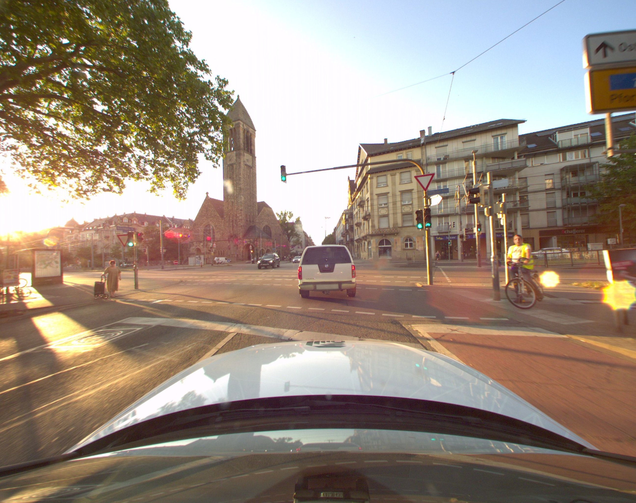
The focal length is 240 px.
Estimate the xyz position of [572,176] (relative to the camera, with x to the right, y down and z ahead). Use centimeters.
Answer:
(3454, -1008, 3294)

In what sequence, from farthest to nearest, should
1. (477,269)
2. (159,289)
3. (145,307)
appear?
(477,269) > (159,289) > (145,307)

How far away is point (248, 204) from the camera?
71.4 metres

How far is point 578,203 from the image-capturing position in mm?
32746

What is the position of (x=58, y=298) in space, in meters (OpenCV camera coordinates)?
(-11.82, 2.13, 10.65)

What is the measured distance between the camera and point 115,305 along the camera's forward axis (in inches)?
332

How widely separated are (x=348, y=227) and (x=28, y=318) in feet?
236

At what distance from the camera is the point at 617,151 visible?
11.8ft

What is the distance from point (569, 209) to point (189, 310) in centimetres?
4866

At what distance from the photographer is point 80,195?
54.4 ft

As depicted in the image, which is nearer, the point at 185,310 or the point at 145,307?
the point at 185,310

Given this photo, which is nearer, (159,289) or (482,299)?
(482,299)

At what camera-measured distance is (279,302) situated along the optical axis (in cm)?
729

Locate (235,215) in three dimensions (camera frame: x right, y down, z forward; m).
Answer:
(-25.19, -9.92, 69.31)

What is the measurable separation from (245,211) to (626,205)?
235ft

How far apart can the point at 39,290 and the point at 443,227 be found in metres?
42.8

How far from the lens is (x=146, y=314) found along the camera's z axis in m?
6.55

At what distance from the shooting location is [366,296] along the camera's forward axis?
25.9 ft

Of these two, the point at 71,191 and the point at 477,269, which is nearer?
the point at 477,269

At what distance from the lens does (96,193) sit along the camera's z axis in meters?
16.7

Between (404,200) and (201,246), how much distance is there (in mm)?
57987

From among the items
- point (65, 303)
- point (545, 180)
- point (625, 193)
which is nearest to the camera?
point (65, 303)

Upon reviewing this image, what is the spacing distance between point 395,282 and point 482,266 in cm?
1038
